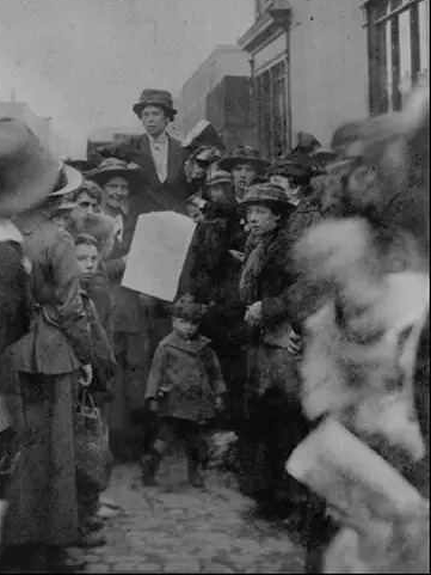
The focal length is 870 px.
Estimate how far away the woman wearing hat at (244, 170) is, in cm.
449.2
